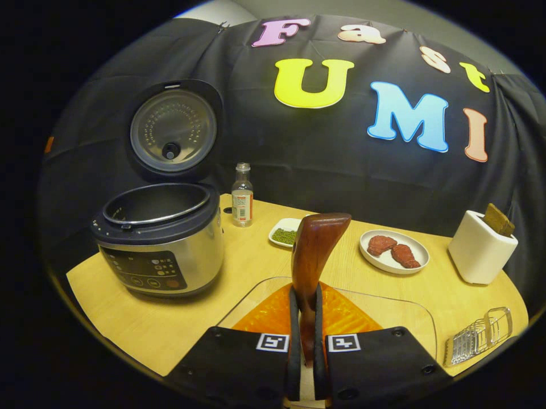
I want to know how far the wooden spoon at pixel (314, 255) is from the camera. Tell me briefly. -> 99 millimetres from the camera.
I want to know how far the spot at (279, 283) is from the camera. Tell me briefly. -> 330 millimetres from the camera.
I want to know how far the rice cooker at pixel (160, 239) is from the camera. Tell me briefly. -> 182 millimetres from the camera.
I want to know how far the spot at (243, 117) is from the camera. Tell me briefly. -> 716 millimetres from the camera.
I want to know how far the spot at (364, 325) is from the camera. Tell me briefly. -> 67 millimetres from the camera.
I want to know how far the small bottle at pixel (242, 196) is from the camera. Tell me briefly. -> 517 millimetres from the camera.
